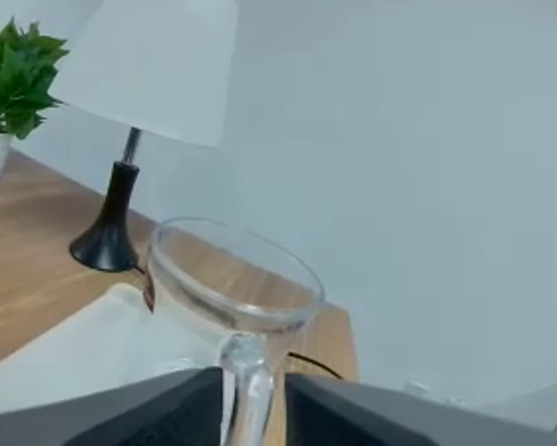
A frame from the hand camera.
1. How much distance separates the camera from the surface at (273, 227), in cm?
About 101.0 cm from the camera.
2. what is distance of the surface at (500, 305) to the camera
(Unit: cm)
About 91.3 cm.
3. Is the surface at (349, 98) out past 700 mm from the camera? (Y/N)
Y
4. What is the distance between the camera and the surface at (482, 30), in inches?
I'd estimate 30.4 in.
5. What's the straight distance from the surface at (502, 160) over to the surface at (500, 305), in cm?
About 49.1 cm.
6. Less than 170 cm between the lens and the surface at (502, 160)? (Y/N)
Y
